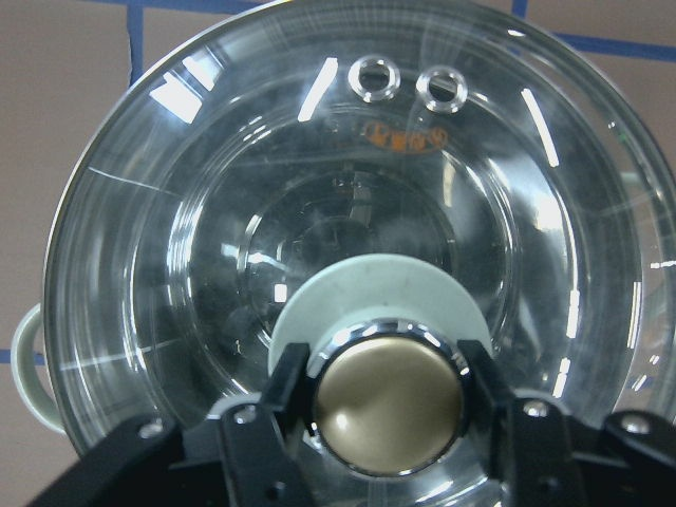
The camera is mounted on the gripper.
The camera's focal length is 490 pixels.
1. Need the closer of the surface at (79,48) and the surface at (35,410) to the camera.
The surface at (35,410)
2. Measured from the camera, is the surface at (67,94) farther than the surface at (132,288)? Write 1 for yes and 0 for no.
1
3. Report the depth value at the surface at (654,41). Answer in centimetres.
33.5 cm
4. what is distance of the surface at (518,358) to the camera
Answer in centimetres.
22.9 cm
